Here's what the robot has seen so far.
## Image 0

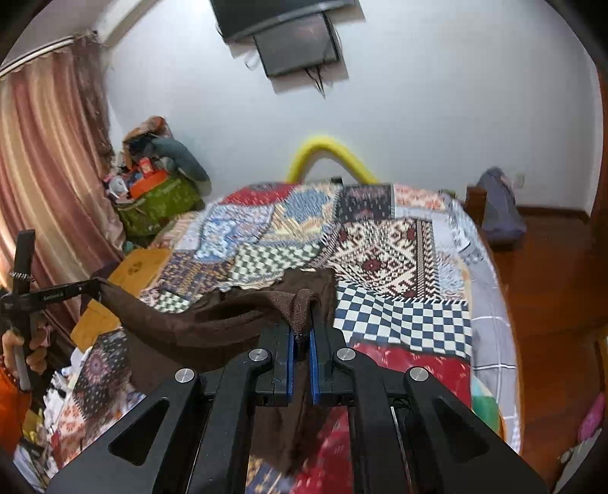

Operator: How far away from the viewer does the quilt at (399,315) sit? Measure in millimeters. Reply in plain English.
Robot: From where the picture was taken, the quilt at (399,315) is about 290 millimeters away.
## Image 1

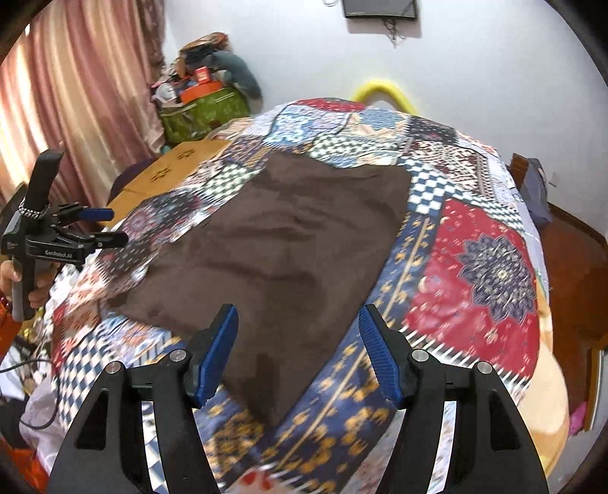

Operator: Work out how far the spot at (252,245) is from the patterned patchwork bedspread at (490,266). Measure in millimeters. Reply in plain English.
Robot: In the real scene, the spot at (252,245) and the patterned patchwork bedspread at (490,266) are separated by 270 millimeters, point to point.
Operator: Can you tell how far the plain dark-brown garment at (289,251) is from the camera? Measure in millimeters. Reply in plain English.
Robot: Seen from the camera, the plain dark-brown garment at (289,251) lies at a depth of 250 millimeters.
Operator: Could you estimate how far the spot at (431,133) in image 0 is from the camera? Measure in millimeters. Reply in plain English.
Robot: The camera sees the spot at (431,133) in image 0 at a depth of 977 millimeters.
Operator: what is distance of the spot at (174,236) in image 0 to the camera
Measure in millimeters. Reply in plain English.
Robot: The z-distance from the camera to the spot at (174,236) in image 0 is 919 millimeters.
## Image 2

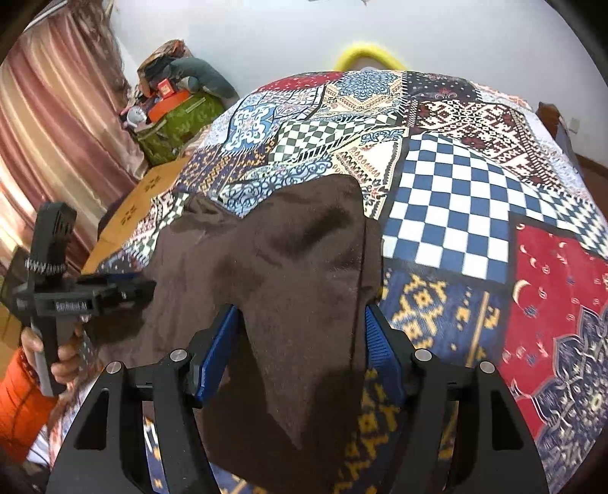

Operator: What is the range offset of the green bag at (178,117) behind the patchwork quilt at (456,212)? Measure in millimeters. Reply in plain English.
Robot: The offset in depth of the green bag at (178,117) relative to the patchwork quilt at (456,212) is 978 millimeters.
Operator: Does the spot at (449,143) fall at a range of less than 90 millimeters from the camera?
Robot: No
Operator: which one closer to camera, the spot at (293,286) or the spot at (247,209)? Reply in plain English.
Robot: Of the spot at (293,286) and the spot at (247,209), the one in front from the camera's view is the spot at (293,286).
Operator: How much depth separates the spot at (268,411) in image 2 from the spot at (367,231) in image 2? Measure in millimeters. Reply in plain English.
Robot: Relative to the spot at (268,411) in image 2, the spot at (367,231) in image 2 is further back by 45 millimeters.
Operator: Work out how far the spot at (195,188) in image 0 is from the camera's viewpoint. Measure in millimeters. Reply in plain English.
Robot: The picture puts the spot at (195,188) in image 0 at a depth of 1653 millimeters.
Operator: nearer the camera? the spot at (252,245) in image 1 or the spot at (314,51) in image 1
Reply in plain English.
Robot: Depth-wise, of the spot at (252,245) in image 1 and the spot at (314,51) in image 1, the nearer is the spot at (252,245) in image 1.
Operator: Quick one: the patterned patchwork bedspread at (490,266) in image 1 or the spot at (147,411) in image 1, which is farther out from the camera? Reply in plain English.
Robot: For the spot at (147,411) in image 1 versus the patterned patchwork bedspread at (490,266) in image 1, the deeper object is the patterned patchwork bedspread at (490,266) in image 1.
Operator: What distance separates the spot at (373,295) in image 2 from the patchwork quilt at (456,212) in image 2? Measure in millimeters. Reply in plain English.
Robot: The spot at (373,295) in image 2 and the patchwork quilt at (456,212) in image 2 are 80 millimeters apart.
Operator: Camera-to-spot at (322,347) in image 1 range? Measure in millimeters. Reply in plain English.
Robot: The z-distance from the camera to the spot at (322,347) in image 1 is 178 millimeters.
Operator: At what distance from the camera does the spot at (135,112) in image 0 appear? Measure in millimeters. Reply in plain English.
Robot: The camera sees the spot at (135,112) in image 0 at a depth of 1321 millimeters.
